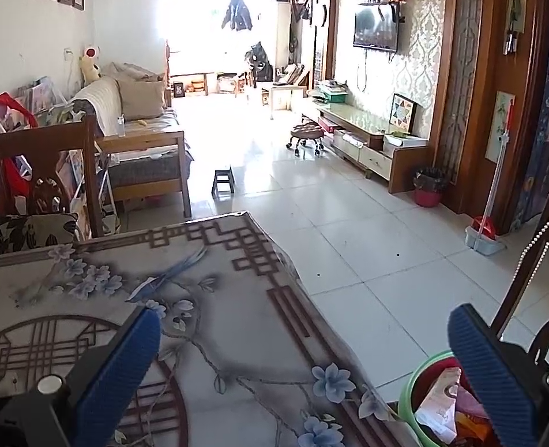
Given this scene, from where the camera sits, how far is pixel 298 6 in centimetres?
434.3

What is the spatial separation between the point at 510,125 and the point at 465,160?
47.0 cm

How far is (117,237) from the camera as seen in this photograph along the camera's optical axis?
749 mm

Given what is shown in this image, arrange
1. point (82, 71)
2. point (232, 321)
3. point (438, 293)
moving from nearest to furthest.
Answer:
point (232, 321) < point (438, 293) < point (82, 71)

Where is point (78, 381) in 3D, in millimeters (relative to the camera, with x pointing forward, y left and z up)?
(76, 52, -41)

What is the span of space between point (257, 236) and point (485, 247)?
69.95 inches

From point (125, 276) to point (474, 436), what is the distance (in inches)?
27.26

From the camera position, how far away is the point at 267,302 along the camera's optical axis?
58.2cm

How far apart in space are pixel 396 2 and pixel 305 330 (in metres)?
3.031

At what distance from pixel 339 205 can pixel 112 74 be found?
2631 mm

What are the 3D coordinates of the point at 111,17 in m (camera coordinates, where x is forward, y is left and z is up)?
(2.906, 1.713, 2.051)

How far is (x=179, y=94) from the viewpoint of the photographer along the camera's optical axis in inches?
197.19

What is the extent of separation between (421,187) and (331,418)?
2.313 m

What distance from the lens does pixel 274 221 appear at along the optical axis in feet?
7.580

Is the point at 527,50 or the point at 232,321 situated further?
the point at 527,50

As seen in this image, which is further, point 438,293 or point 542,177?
point 542,177

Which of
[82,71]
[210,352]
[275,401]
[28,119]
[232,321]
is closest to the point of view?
[275,401]

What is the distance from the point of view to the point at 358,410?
399 millimetres

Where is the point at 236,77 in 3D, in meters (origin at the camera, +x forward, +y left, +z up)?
(5.037, 0.607, 2.185)

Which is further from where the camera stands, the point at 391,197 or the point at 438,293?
the point at 391,197

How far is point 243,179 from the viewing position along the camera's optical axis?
2900mm

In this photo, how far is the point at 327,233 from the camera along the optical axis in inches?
85.83

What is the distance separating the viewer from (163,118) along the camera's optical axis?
10.469 feet
